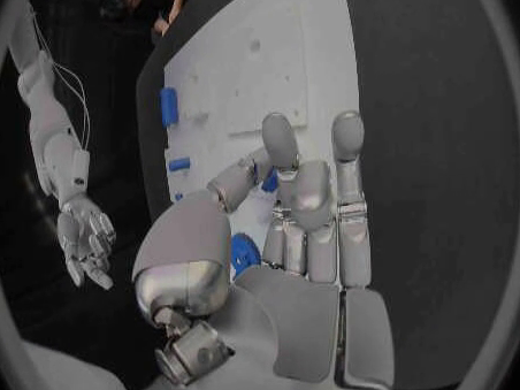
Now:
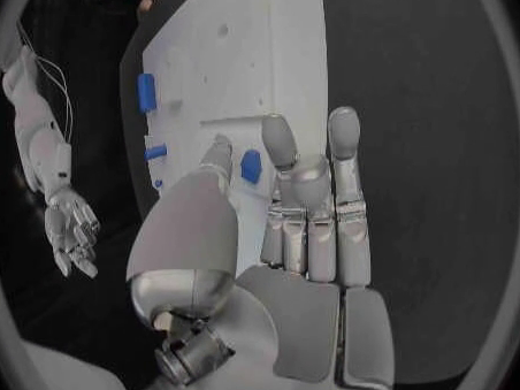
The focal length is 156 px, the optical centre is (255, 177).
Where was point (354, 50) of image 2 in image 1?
[381, 64]
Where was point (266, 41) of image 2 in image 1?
[300, 56]
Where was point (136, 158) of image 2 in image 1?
[152, 171]
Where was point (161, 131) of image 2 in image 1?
[184, 144]
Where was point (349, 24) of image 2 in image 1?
[374, 41]
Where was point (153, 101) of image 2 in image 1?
[175, 115]
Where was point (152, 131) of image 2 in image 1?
[172, 145]
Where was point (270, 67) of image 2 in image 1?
[305, 80]
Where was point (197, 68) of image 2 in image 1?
[227, 81]
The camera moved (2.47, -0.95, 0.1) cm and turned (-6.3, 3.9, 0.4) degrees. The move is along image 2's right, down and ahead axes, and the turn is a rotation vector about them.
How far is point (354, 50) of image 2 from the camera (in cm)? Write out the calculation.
In image 1: (381, 64)
Lens distortion: too large to triangulate
Depth by eye ~ 9.7 cm
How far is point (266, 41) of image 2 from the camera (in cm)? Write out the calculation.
In image 1: (300, 56)
Lens distortion: too large to triangulate
Depth by eye ~ 12.5 cm
